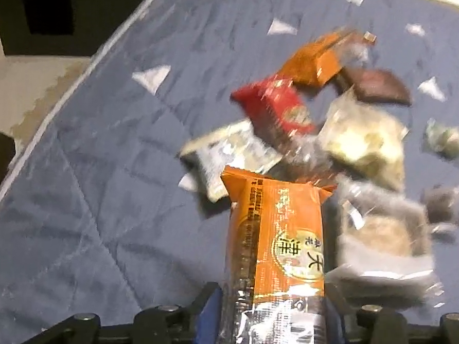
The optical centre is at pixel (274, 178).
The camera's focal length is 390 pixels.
Input: What is the position of the red pouch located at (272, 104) expressed in the camera frame? Axes: x right, y down, z forward. Answer in centimetres.
Output: 0.2, -8.5, 32.2
Input: Express the location of the long orange pack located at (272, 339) relative to the camera as a 3D vector in centimetres, with the axes being x right, y down, z forward.
Output: 0.1, 4.6, 12.5
